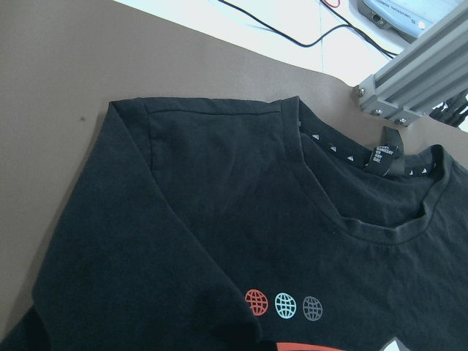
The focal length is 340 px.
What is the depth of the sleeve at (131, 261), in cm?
21.7
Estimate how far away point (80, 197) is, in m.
0.21
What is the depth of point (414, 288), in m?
0.30
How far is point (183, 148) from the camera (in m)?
0.26
